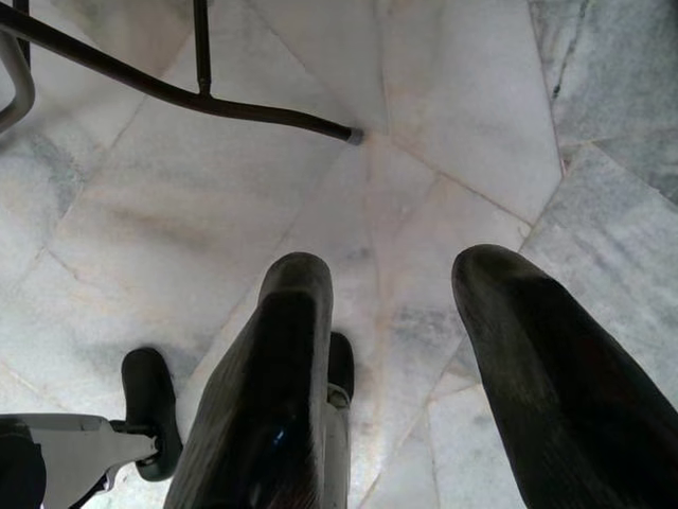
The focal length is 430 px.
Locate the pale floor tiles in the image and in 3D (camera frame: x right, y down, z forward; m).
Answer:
(445, 127), at (0.163, -0.191, 0.659)

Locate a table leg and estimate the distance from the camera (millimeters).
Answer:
[212, 101], 542 millimeters

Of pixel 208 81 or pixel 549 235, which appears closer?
pixel 208 81

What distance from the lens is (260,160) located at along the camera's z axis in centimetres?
66.6

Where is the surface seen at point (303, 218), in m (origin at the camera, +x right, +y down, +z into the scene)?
(-0.056, -0.049, 0.656)

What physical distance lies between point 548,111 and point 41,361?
2.875 feet

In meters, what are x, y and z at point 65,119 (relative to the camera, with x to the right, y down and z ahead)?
(-0.447, -0.215, 0.689)

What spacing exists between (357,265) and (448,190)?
0.180m

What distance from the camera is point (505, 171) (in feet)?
2.132

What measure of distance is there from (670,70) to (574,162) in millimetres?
209

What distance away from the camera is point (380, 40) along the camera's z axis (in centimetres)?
67.7

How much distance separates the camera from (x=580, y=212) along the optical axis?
0.642m

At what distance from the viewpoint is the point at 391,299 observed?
63.9cm

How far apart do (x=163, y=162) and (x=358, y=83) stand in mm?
333

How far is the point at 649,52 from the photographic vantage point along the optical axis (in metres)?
0.664

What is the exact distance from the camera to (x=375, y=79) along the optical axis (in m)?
0.671

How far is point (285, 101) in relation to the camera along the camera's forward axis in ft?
2.208

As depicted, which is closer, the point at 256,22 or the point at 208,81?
the point at 208,81
